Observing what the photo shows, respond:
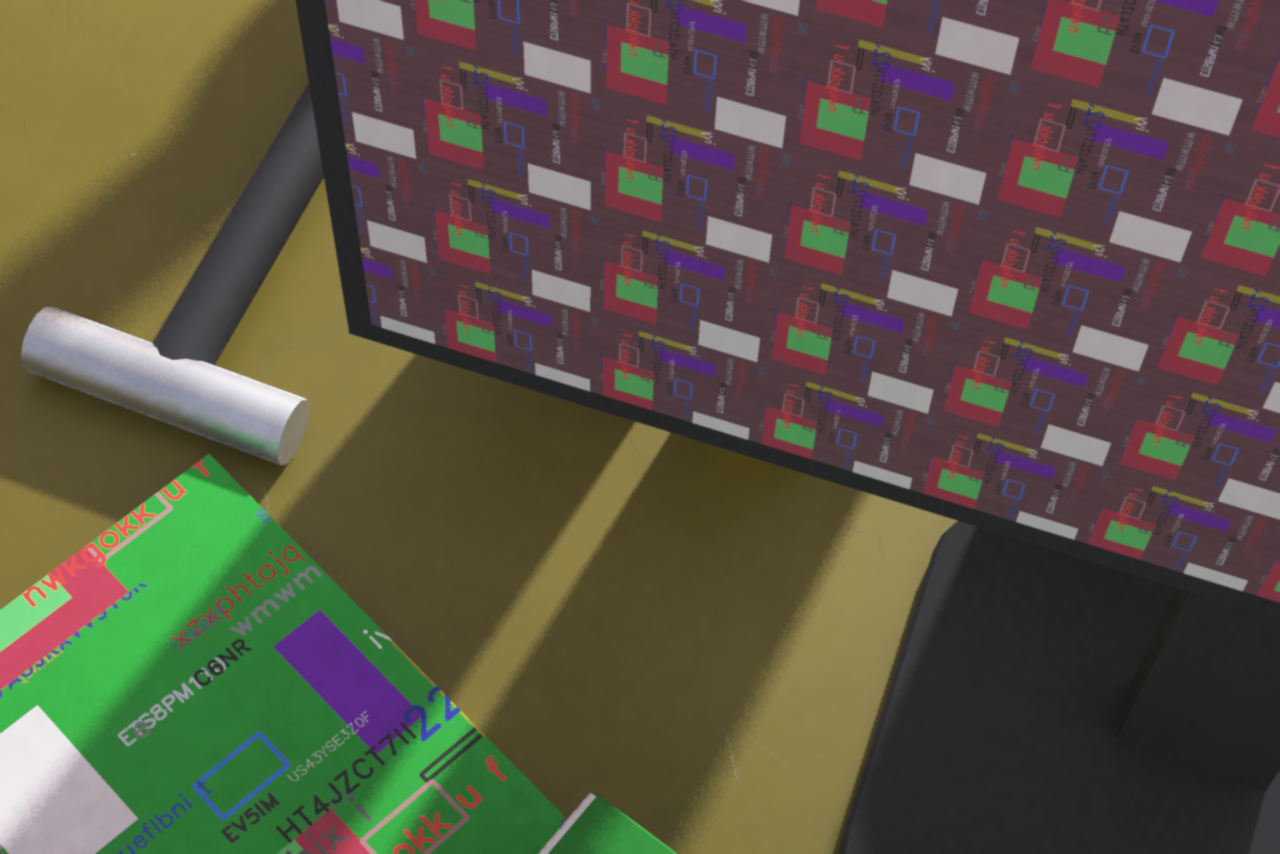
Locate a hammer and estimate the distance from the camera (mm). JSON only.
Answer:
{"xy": [202, 320], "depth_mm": 921}

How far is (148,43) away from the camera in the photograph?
1.021m

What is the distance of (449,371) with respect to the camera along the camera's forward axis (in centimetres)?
94.1

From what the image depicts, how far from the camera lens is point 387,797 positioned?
838 millimetres

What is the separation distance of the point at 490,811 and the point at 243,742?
9.2 centimetres

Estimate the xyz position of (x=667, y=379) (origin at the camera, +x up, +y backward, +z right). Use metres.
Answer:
(0.014, -0.727, 0.008)

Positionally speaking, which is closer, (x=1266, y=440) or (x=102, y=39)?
(x=1266, y=440)

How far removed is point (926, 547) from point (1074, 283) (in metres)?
0.299

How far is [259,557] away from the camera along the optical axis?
2.902 feet

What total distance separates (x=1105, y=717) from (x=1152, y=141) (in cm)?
34.8

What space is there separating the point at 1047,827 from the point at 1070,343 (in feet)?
0.848

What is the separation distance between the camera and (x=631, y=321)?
0.706 m

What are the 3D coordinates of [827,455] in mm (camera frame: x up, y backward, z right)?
(-9, -733, 58)

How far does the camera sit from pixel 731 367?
0.709 m

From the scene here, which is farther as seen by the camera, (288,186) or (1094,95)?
(288,186)

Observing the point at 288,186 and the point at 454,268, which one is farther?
the point at 288,186

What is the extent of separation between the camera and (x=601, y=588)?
2.934 feet

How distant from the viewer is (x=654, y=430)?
0.929 meters
